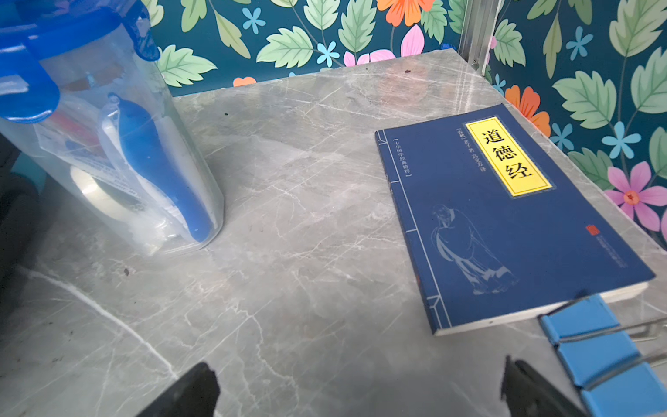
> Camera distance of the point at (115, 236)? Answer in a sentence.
The depth of the point at (115, 236) is 254 mm.
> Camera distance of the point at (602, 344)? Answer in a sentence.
The depth of the point at (602, 344) is 141 mm.
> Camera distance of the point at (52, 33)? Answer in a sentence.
The depth of the point at (52, 33) is 119 mm.
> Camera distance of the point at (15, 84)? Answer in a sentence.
The depth of the point at (15, 84) is 120 mm.
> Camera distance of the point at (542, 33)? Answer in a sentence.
The depth of the point at (542, 33) is 313 mm.
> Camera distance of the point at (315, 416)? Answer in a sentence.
The depth of the point at (315, 416) is 155 mm.
